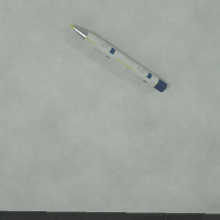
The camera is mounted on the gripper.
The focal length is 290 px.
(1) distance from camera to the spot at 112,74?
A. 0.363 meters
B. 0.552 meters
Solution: A
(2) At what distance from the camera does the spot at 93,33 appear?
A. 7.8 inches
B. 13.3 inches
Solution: B
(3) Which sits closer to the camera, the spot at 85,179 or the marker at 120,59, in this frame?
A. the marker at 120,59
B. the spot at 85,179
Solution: A
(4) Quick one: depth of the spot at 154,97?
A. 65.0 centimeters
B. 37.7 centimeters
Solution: B
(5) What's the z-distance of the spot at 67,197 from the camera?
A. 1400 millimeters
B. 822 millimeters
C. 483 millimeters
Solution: C
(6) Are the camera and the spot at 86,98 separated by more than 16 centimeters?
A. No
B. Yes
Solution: B
